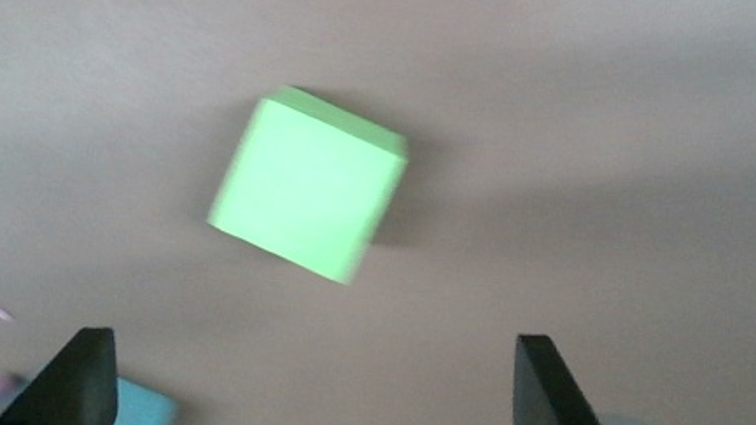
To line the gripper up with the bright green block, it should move 7 mm left and 28 mm up.
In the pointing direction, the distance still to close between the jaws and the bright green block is 116 mm.
